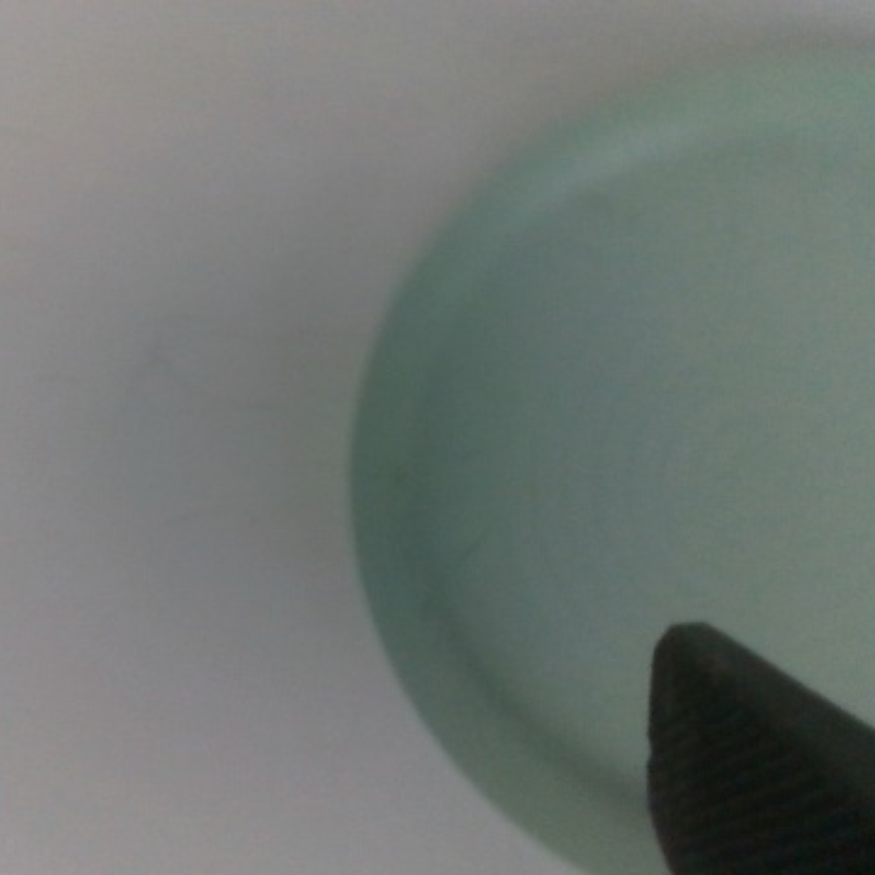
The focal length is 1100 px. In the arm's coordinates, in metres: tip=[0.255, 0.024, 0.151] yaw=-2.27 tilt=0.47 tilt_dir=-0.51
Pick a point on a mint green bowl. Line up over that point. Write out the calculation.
Mint green bowl: at (713, 404)
Where the gripper would land: (374, 613)
Error right in the picture ≈ 0.078 m
Error up in the picture ≈ 0.043 m
Picture right, in the arm's axes = (cos(yaw), sin(yaw)) = (cos(-2.27), sin(-2.27)) = (-0.644, -0.765)
Picture up, in the arm's axes = (-sin(yaw), cos(yaw)) = (0.765, -0.644)
Move = error right × picture right + error up × picture up = 0.078 × (-0.644, -0.765) + 0.043 × (0.765, -0.644) = (-0.017, -0.087) m
Target = tip + move = (0.255, 0.024) + (-0.017, -0.087) = (0.238, -0.063) m
Distance to move = √((-0.017)² + (-0.087)²) = 0.089 m
Already lined up (within 0.02 m)? 0.089 ≥ 0.02, so no
